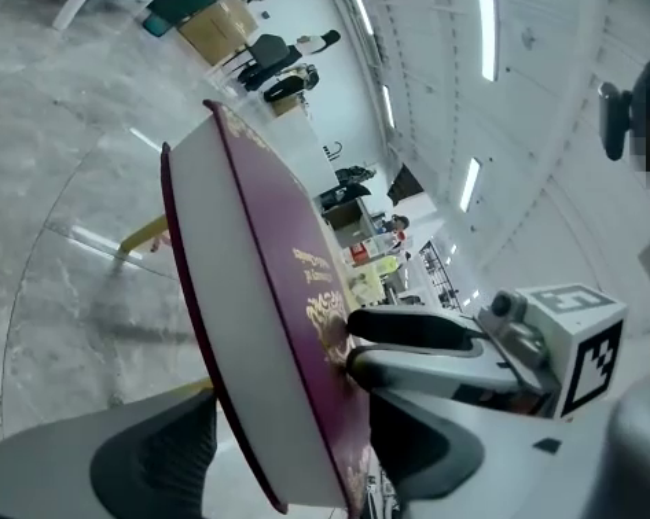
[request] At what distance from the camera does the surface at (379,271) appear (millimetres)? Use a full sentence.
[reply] The picture puts the surface at (379,271) at a depth of 768 mm.
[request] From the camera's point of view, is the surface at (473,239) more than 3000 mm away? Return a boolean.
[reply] true
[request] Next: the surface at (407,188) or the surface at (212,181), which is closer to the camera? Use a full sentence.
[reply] From the camera's viewpoint, the closer of the surface at (407,188) and the surface at (212,181) is the surface at (212,181).
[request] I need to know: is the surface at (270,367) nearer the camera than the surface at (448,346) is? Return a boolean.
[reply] true
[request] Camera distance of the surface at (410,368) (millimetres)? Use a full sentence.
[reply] The camera's distance to the surface at (410,368) comes out to 93 mm.
